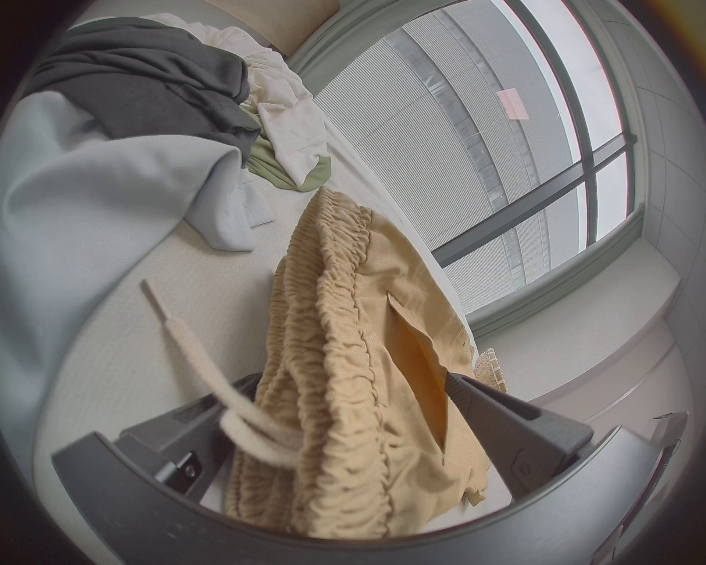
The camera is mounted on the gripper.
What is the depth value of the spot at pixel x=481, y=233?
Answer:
Approx. 118.0 centimeters.
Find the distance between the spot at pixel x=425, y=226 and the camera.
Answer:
Approx. 126.2 centimeters.
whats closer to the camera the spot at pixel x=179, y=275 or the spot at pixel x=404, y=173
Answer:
The spot at pixel x=179, y=275.
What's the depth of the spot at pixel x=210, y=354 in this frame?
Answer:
Approx. 6.3 centimeters.
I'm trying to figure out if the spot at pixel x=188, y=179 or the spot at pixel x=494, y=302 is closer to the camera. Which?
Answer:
The spot at pixel x=188, y=179.
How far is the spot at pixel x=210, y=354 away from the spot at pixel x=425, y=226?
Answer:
Approx. 139.4 centimeters.
